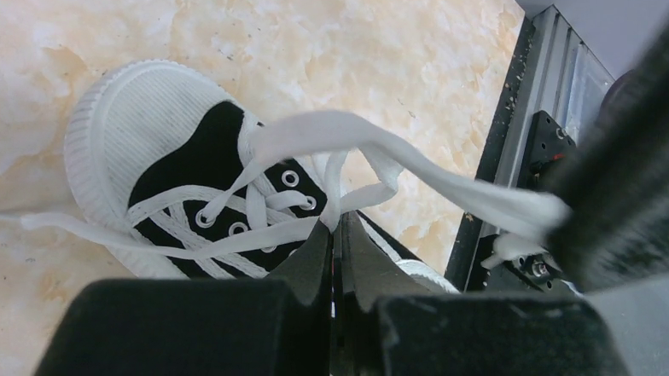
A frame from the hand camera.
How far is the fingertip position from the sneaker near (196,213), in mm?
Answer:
64
